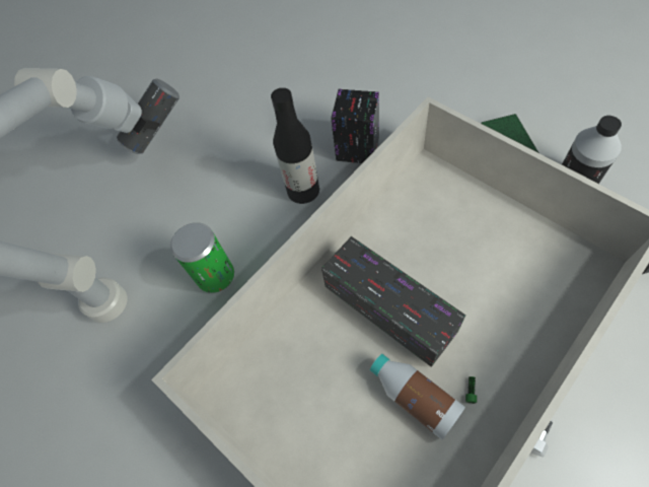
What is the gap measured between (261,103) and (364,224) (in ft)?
1.188

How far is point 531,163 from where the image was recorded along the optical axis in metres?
0.739

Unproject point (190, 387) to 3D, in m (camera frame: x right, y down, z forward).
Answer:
(-0.191, 0.204, 0.693)

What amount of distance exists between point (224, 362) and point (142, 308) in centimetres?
17.6

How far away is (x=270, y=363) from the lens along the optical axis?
732 mm

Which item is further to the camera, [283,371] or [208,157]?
[208,157]

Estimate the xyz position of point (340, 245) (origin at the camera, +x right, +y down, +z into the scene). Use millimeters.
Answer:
(27, 3, 819)

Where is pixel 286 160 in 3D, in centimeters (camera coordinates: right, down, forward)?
(-6.0, -13.0, 76.5)

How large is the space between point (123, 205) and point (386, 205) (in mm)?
486

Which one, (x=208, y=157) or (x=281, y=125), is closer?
(x=281, y=125)

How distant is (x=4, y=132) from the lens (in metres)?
0.587

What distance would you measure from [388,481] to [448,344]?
20.7cm

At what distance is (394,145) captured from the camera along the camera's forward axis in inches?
30.91

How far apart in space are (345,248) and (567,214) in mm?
359

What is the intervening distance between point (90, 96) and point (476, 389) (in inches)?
28.10

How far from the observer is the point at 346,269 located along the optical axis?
0.721m

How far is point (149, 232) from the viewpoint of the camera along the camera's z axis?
0.872 m

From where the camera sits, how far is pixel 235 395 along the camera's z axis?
0.715 m

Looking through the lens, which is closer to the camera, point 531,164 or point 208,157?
point 531,164

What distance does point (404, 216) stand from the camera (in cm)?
83.3

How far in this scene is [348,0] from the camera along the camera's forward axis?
1131mm
